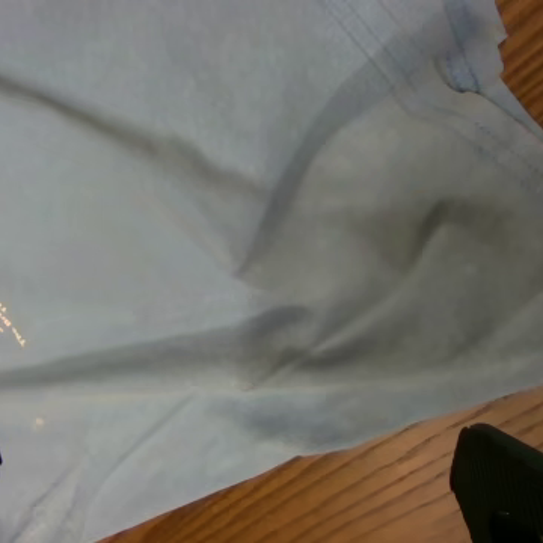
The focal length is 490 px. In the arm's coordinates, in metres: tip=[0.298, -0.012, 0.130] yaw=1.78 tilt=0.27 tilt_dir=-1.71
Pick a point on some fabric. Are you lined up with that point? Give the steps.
Fabric: pixel (190, 234)
Where the gripper would land: (305, 248)
Gap right in the image ≈ -0.056 m
Gap up in the image ≈ 0.003 m
Image right, in the arm's axes = (cos(yaw), sin(yaw)) = (cos(1.78), sin(1.78)) = (-0.208, 0.978)
Image up, in the arm's axes = (-sin(yaw), cos(yaw)) = (-0.978, -0.208)
Move = gap right · image right + gap up · image up = -0.056 · (-0.208, 0.978) + 0.003 · (-0.978, -0.208) = (0.009, -0.055) m
Target = tip + move = (0.298, -0.012) + (0.009, -0.055) = (0.307, -0.067) m
Length of the move = √(0.009² + (-0.055)²) = 0.056 m
Lined up (within 0.02 m)? 0.056 ≥ 0.02, so no
